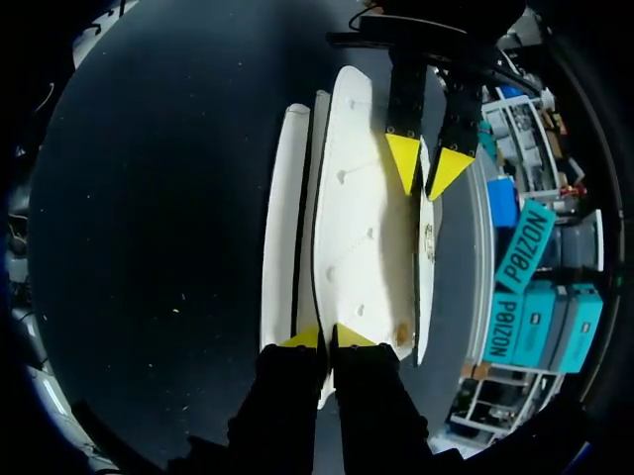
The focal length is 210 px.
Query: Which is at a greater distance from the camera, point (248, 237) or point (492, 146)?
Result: Point (492, 146).
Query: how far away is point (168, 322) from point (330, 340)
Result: 9.7 centimeters.
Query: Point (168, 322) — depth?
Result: 9.3 centimeters.
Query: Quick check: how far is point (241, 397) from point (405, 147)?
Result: 20.2 centimeters.
